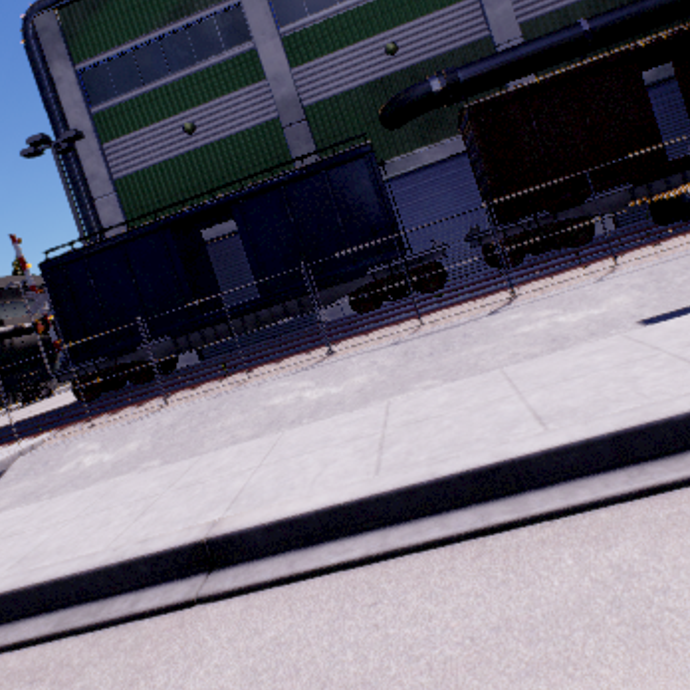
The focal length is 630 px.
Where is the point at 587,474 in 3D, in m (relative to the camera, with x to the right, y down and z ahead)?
(1.51, 0.80, 4.15)

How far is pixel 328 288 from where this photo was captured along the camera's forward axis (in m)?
18.9

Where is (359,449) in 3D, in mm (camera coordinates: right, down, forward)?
(111, 886, 5607)

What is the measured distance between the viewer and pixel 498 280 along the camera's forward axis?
1667 cm

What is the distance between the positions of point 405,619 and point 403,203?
69.7 feet

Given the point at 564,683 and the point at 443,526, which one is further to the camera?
the point at 443,526

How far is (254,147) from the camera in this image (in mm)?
23389

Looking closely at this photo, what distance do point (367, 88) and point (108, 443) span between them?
52.6ft

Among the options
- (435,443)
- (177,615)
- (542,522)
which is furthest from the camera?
(435,443)

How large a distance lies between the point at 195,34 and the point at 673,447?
24027mm

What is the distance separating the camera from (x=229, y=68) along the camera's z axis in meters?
23.1

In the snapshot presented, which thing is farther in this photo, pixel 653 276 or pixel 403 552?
pixel 653 276

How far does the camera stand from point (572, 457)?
419cm

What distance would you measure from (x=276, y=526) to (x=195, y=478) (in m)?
2.22

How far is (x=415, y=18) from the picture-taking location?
22181mm

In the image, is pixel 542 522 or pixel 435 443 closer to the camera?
pixel 542 522

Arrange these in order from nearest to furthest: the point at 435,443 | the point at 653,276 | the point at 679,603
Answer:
the point at 679,603, the point at 435,443, the point at 653,276

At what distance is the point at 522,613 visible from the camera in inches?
121

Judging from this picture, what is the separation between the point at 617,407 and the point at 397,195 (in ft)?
64.7

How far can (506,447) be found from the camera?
4426 millimetres

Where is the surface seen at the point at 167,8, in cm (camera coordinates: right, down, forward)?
(-678, -1282, 2298)

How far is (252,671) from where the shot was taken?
128 inches

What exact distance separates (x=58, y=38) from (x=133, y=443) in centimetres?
1890
